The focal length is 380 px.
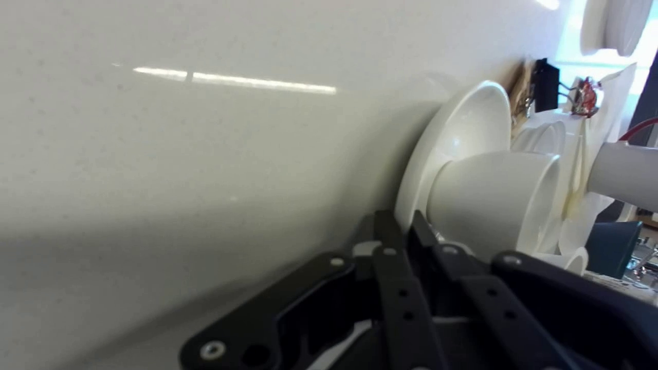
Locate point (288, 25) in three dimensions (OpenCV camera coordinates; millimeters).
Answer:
(-14, -51, 119)

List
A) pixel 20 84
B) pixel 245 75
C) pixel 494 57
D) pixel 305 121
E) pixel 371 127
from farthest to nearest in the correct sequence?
pixel 494 57 > pixel 371 127 > pixel 305 121 > pixel 245 75 > pixel 20 84

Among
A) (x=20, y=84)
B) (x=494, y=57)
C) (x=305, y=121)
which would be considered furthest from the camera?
(x=494, y=57)

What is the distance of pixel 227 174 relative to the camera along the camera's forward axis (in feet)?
0.392

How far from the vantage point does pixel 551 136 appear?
0.998 ft

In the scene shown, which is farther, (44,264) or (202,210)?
(202,210)

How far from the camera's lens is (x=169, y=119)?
4.02 inches

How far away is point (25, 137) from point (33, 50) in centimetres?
1.9

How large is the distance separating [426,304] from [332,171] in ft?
0.239

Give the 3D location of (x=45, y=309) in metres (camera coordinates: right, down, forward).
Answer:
(-0.072, 0.031, 0.095)

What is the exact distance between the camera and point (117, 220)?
3.96 inches

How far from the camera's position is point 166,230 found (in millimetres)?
111

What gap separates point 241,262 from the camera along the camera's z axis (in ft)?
0.439

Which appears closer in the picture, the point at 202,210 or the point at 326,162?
the point at 202,210

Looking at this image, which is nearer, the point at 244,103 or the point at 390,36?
the point at 244,103

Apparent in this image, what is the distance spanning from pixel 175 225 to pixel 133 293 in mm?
23

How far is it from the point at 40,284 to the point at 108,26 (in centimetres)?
6.4

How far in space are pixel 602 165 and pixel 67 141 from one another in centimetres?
59.2

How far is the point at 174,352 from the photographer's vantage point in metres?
0.125

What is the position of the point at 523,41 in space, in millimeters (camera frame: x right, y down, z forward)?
(122, -93, 240)

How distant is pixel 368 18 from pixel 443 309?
0.106 meters

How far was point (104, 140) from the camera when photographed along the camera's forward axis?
0.093 m

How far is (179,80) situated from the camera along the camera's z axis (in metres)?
0.101
